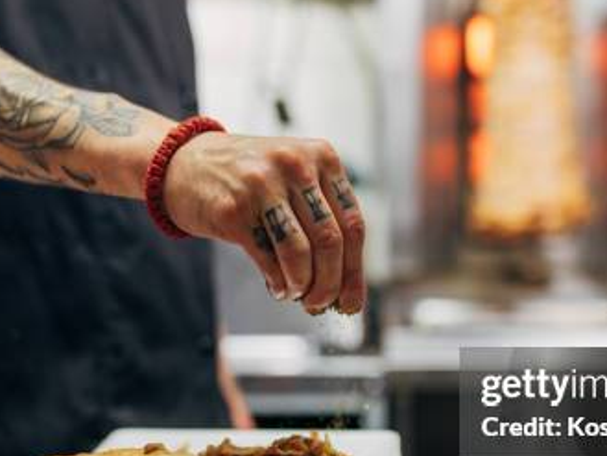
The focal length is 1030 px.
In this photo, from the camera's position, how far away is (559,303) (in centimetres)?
245

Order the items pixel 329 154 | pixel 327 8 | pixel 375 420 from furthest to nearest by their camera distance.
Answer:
pixel 327 8 → pixel 375 420 → pixel 329 154

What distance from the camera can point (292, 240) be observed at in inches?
30.9

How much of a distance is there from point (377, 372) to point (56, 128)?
1.27 m

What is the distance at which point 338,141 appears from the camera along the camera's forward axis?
2.63 metres

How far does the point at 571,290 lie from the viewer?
2482 mm

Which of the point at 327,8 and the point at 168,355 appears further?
the point at 327,8

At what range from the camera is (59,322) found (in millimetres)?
1354

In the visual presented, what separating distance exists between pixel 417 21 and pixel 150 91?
3.77ft

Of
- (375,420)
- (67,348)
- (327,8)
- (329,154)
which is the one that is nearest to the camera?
(329,154)

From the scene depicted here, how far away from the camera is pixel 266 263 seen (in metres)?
0.81

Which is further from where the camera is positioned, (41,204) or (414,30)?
(414,30)

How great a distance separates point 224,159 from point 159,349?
66 cm

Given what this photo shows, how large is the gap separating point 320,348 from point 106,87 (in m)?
1.06

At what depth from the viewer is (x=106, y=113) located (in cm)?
96

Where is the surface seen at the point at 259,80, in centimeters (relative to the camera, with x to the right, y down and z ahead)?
(-11, -38, 268)

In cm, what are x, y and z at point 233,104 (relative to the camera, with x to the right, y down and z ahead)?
(-18, -32, 270)

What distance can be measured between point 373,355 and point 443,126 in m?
0.60

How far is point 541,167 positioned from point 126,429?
142cm

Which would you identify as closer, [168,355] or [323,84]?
[168,355]

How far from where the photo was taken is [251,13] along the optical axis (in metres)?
2.69

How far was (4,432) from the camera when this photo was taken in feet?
4.26

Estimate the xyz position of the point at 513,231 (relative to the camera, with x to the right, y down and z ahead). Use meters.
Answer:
(0.49, 0.01, 2.41)
